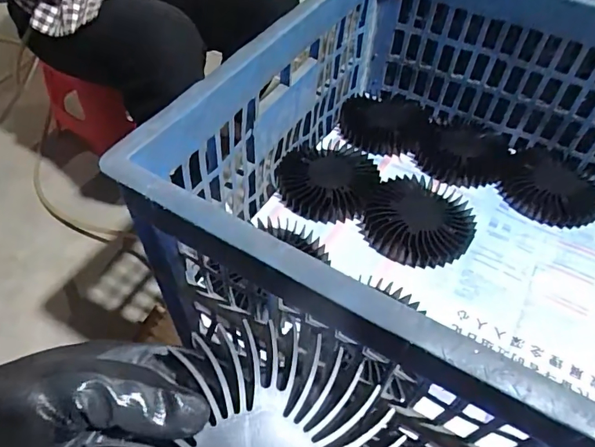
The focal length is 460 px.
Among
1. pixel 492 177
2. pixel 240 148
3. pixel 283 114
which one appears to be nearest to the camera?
pixel 240 148

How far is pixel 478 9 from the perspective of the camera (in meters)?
0.688

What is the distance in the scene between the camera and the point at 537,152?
0.749 metres

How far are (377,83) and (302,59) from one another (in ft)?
0.955

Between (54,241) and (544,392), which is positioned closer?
(544,392)

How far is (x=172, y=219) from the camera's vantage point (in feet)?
1.237

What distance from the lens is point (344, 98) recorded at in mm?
834

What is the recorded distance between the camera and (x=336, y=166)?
721mm

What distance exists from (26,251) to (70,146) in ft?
1.030

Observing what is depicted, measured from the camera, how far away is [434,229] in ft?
2.124

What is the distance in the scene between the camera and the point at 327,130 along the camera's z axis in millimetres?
843

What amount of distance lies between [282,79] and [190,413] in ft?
1.599

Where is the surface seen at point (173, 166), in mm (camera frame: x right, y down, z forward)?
(-123, -56, 451)

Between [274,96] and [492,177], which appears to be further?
[492,177]

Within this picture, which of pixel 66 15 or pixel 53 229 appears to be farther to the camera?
pixel 53 229

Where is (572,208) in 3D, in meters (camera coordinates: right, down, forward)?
(0.412, -0.022, 0.684)

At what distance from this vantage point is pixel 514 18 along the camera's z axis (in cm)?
67.6

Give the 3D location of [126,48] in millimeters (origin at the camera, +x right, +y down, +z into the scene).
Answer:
(-250, -255, 665)

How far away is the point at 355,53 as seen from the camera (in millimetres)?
777

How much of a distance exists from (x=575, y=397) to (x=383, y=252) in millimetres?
383

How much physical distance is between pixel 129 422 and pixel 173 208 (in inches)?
7.58

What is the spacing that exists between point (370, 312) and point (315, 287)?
1.68 inches

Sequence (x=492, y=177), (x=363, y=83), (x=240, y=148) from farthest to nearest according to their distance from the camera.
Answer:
1. (x=363, y=83)
2. (x=492, y=177)
3. (x=240, y=148)
